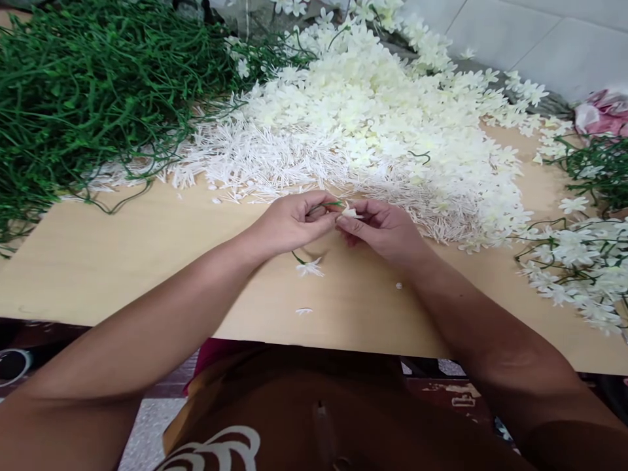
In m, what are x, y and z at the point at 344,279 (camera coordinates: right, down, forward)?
(0.037, 0.070, 0.244)

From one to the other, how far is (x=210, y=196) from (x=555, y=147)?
600 millimetres

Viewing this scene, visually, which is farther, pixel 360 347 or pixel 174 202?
pixel 174 202

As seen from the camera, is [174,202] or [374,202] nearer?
[374,202]

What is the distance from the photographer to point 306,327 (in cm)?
22.1

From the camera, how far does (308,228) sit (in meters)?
0.186

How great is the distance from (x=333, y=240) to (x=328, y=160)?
0.150 m

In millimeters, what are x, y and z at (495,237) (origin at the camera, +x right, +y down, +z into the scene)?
(251, 4, 276)

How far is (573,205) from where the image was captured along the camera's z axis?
311 mm

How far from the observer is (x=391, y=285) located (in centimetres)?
24.5

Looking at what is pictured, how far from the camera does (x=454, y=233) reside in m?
0.276

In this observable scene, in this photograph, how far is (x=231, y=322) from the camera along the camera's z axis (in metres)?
0.219

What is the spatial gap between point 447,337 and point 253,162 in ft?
1.150

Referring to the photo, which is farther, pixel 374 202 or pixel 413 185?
pixel 413 185

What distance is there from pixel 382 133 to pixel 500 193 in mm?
212

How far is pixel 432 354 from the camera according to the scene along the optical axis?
214mm

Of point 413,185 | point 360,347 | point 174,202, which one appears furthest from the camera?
point 413,185

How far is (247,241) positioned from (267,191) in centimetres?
11.7

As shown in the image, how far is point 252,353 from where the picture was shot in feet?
1.101

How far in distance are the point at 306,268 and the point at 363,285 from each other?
0.081 m

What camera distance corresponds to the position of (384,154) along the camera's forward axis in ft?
0.905

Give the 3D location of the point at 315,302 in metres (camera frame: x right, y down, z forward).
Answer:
(0.002, 0.100, 0.231)

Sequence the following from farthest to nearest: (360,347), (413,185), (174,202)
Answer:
(413,185) → (174,202) → (360,347)
